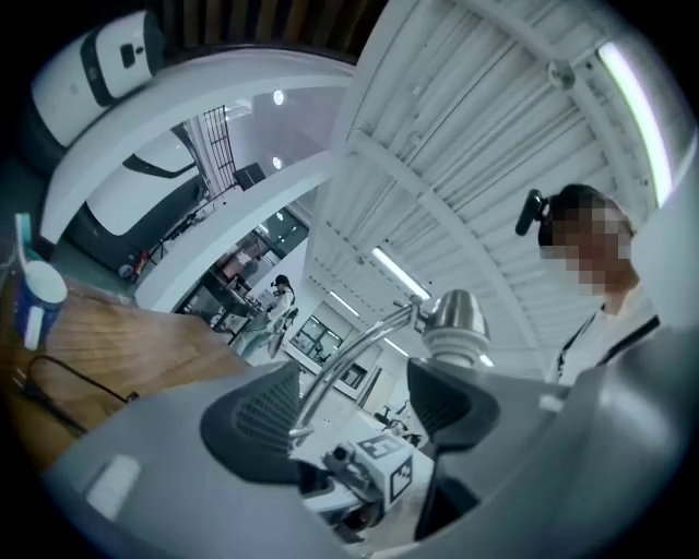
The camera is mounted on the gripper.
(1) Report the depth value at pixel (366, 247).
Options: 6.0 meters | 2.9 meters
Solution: 2.9 meters
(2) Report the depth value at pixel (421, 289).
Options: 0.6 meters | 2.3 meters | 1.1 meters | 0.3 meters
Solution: 2.3 meters
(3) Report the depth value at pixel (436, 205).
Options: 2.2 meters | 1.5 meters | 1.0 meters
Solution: 1.5 meters
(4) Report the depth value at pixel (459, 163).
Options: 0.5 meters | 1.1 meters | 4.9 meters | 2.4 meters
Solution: 1.1 meters
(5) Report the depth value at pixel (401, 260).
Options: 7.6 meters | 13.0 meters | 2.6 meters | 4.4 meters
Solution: 2.6 meters
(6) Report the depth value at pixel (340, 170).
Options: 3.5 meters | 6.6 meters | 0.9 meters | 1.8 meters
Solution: 1.8 meters
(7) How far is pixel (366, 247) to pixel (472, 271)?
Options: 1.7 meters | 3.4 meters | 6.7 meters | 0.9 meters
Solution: 1.7 meters
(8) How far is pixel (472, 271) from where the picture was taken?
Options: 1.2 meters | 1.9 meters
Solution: 1.9 meters
